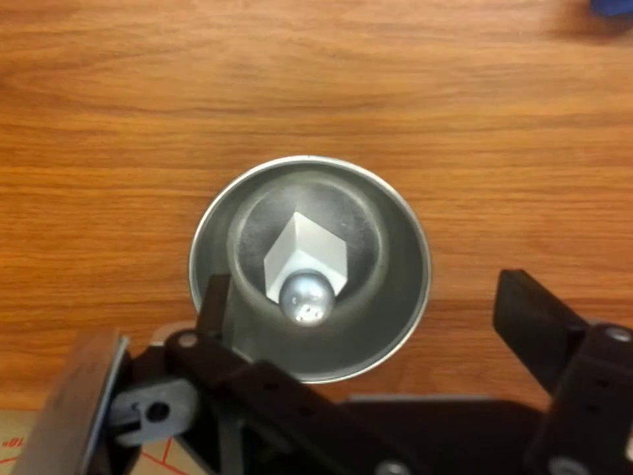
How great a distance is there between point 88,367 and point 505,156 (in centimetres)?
24.2

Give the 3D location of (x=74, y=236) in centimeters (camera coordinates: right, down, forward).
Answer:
(-14.8, -0.1, 28.7)

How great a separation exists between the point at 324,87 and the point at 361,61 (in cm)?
2.3

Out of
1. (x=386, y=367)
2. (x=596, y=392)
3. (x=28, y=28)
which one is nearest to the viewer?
(x=596, y=392)

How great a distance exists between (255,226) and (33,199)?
0.448ft

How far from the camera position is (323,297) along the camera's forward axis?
0.25 meters

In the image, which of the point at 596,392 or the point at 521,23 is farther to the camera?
the point at 521,23

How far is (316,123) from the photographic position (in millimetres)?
268

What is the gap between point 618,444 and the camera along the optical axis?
7.8 cm

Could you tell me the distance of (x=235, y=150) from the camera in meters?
0.27

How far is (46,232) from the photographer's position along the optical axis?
0.939 ft

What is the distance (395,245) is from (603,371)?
0.552 ft

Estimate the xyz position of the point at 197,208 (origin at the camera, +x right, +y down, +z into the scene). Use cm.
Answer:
(-7.1, -1.7, 28.2)

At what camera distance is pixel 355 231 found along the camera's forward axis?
278 mm

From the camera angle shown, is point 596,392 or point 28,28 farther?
point 28,28

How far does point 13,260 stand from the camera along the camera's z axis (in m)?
0.29

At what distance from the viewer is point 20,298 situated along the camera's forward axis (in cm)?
29.8

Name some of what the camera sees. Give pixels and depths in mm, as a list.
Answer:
- shaker [319, 245]: 266 mm
- bowl [400, 290]: 260 mm
